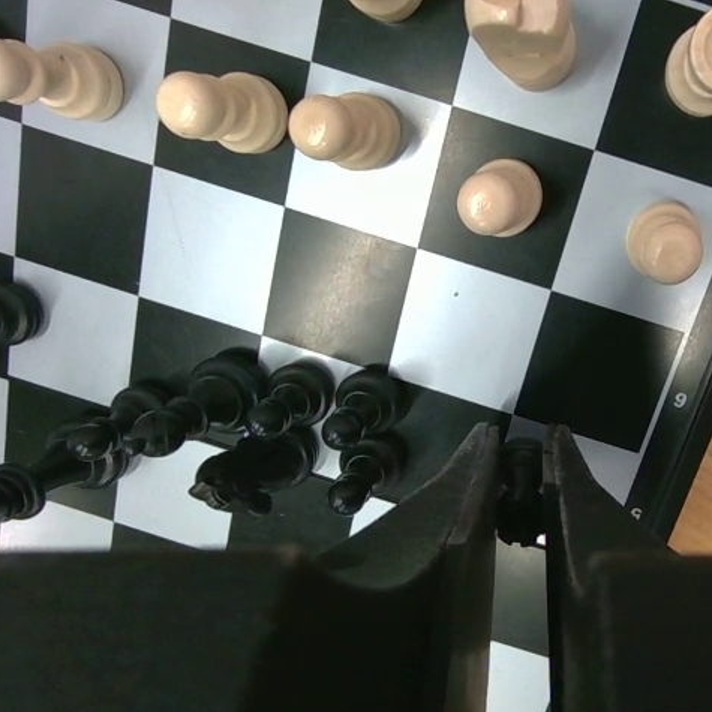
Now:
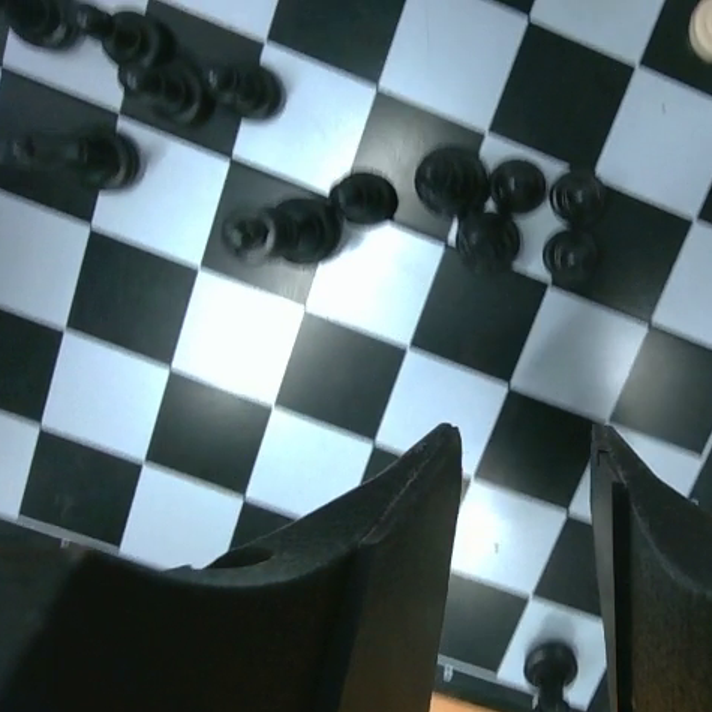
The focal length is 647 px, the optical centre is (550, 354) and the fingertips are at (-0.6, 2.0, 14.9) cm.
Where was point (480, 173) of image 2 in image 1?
[260, 377]
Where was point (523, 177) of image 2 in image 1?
[307, 378]
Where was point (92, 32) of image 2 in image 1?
out of view
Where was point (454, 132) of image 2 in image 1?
[229, 335]
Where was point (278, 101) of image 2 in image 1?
[41, 316]
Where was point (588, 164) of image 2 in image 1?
[380, 359]
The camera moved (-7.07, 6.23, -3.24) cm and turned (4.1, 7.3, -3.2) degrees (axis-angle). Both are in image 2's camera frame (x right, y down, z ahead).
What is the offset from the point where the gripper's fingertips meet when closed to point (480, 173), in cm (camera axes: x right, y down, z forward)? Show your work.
Same point in image 1: (260, 377)
Lens distortion: small
Without the rotation = (260, 377) rotated by (-4.1, -7.3, 3.2) degrees = (151, 407)
Shift in x = 151 - 480 = -329 px
Pixels from centre = 151 - 550 = -399 px
Depth = (focal length * move right - pixels from centre * move ahead) / shift = (647 * (-7.07) - (-399) * (-3.24)) / (-329) = (-4574.29 - 1292.76) / (-329) = -5867.05 / (-329) = 17.8 cm
Right of the camera = (x - centre x) * depth / focal length = (480 - 550) * 17.8 / 647 = -1.9 cm
Down from the camera = (y - centre y) * depth / focal length = (173 - 354) * 17.8 / 647 = -5.0 cm
From the fingertips = (right, down, depth) - fingertips = (-1.9, -5.0, 17.8) - (-0.6, 2.0, 14.9) = (-1.3, -7.0, 2.9) cm
Between the fingers? no
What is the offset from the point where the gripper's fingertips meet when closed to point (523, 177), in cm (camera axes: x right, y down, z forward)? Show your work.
Same point in image 1: (307, 378)
Lens distortion: small
Without the rotation = (307, 378) rotated by (-4.1, -7.3, 3.2) degrees = (204, 411)
Shift in x = 204 - 523 = -319 px
Pixels from centre = 204 - 550 = -346 px
Depth = (focal length * move right - pixels from centre * move ahead) / shift = (647 * (-7.07) - (-346) * (-3.24)) / (-319) = (-4574.29 - 1121.04) / (-319) = -5695.33 / (-319) = 17.9 cm
Right of the camera = (x - centre x) * depth / focal length = (523 - 550) * 17.9 / 647 = -0.7 cm
Down from the camera = (y - centre y) * depth / focal length = (177 - 354) * 17.9 / 647 = -4.9 cm
From the fingertips = (right, down, depth) - fingertips = (-0.7, -4.9, 17.9) - (-0.6, 2.0, 14.9) = (-0.1, -6.9, 3.0) cm
Between the fingers? no
